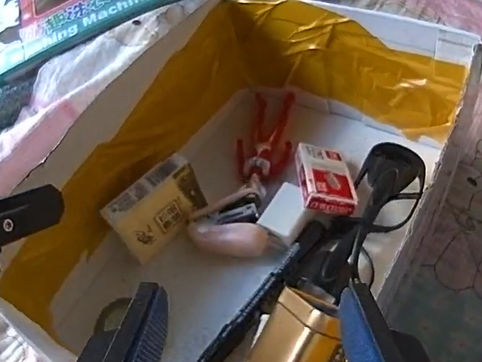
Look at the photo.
Query: Suppose the yellow carton at column 156, row 216 gets nudged to the right in the picture; would it end up more centred?
Result: yes
Query: If the yellow carton at column 156, row 216 were shoved to the left across the picture, would it head toward the middle or the edge?
Result: the edge
